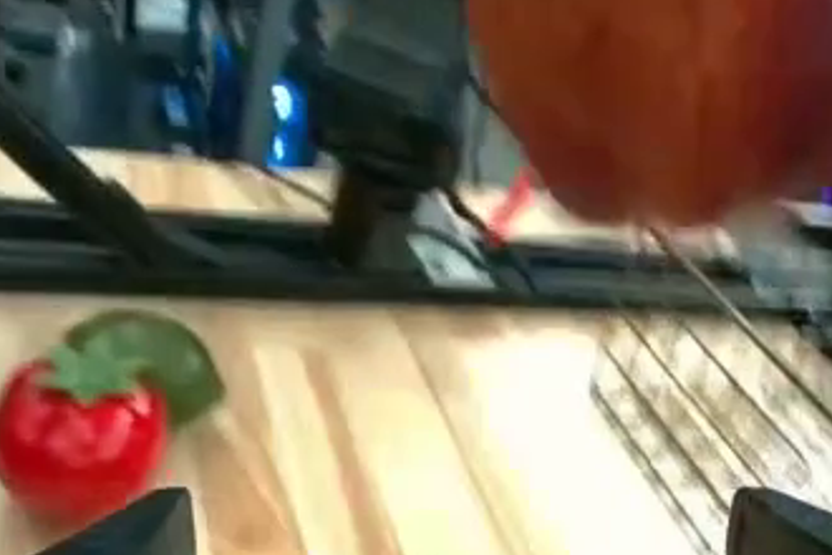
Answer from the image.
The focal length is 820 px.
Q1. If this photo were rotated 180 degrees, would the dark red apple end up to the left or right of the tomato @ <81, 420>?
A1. left

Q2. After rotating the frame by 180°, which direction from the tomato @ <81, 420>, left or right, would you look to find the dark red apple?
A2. left

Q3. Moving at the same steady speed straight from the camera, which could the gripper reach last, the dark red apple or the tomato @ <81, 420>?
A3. the tomato

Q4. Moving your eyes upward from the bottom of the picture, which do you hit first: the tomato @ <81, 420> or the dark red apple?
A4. the tomato

